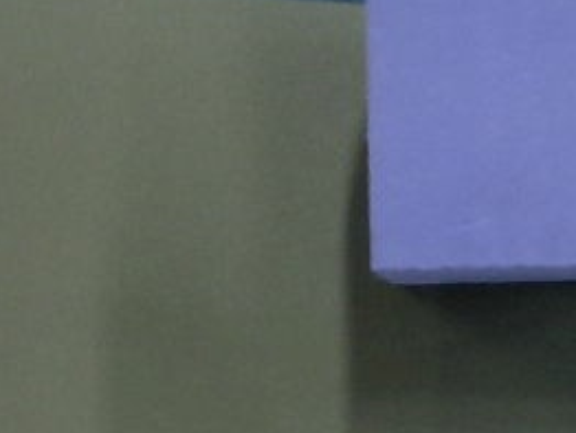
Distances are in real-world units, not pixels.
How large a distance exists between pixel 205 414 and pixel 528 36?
116 mm

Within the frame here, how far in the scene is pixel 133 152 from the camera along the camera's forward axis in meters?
0.245

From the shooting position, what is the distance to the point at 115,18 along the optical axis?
0.249m

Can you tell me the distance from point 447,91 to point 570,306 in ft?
0.246

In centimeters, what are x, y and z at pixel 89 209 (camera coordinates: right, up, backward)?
(-4.6, 0.1, -24.5)

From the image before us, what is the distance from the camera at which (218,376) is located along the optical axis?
0.236m

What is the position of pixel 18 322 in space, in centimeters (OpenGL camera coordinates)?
(-6.3, -2.5, -24.6)

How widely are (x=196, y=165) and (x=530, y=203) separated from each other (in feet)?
0.312

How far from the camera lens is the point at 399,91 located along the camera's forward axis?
6.94 inches

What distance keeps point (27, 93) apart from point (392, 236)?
114 mm

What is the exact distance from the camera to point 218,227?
0.787 feet

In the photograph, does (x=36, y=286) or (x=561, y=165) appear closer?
(x=561, y=165)

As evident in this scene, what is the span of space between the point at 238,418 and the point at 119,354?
0.032 m

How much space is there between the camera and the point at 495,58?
17.4 centimetres

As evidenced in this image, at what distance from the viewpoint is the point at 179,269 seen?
0.240 metres

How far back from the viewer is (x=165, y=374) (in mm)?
239

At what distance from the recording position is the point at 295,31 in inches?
9.50

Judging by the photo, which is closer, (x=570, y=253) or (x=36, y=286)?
(x=570, y=253)

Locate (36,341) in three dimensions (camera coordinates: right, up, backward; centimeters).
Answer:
(-5.8, -3.0, -24.4)

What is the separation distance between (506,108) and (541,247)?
0.024 metres
